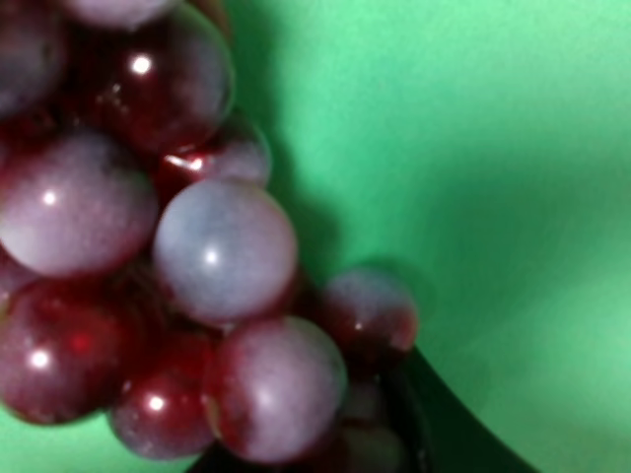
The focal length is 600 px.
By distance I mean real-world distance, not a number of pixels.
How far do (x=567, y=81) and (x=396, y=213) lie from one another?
4.1 cm

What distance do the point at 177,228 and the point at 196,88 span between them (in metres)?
0.02

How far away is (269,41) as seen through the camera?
109 millimetres

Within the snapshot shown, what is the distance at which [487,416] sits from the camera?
14.6 centimetres

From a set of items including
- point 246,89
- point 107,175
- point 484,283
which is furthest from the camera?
point 484,283

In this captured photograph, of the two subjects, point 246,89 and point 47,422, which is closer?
point 47,422

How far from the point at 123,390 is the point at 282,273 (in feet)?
0.10

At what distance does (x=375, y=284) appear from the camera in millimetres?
106

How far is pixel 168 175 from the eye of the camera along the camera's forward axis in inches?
3.67

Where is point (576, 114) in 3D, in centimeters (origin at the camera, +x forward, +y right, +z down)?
(12.0, 5.2, -2.4)

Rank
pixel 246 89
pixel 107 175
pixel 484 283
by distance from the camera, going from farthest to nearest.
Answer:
pixel 484 283 → pixel 246 89 → pixel 107 175

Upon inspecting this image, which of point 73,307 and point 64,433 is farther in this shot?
point 64,433

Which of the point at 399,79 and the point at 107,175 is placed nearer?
the point at 107,175

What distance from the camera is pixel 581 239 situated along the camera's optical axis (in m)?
0.13

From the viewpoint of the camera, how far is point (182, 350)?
0.315 feet

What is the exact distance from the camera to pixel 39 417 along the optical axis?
0.09 metres

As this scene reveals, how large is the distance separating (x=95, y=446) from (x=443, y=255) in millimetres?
88

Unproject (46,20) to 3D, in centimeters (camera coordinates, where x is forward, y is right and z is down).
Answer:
(7.3, -3.2, -2.6)

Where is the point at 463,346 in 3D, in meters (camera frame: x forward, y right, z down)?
(0.137, 0.034, 0.026)

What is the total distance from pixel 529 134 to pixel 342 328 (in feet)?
0.18

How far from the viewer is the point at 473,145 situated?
120 millimetres

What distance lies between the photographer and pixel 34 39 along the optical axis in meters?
0.07
